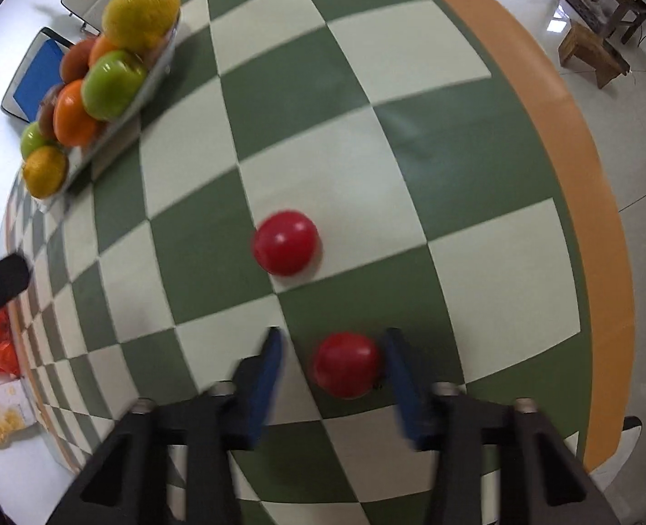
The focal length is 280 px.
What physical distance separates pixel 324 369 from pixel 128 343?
175 millimetres

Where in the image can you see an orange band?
(575, 158)

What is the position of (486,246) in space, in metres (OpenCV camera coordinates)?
(0.079, -0.008, 0.119)

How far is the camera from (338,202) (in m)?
0.14

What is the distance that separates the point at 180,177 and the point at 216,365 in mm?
124

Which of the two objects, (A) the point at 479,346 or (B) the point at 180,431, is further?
(A) the point at 479,346

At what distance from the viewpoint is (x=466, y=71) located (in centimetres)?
11.6

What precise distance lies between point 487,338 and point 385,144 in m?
0.11

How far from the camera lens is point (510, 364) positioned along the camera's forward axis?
116 millimetres

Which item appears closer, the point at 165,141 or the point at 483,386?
the point at 483,386

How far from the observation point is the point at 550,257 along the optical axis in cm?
10.9

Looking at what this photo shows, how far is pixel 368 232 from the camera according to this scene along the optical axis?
0.439ft

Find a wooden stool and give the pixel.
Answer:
(593, 53)

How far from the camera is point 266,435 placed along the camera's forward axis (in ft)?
0.50

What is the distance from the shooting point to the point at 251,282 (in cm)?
15.1

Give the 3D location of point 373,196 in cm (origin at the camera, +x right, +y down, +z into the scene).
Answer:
(2.4, -3.2, 13.3)

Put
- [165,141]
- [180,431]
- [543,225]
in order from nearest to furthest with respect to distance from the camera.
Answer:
[180,431] < [543,225] < [165,141]

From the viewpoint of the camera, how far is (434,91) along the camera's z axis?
0.12 m

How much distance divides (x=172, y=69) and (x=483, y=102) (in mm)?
232

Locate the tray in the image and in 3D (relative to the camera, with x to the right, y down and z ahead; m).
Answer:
(120,122), at (-0.156, -0.106, 0.153)
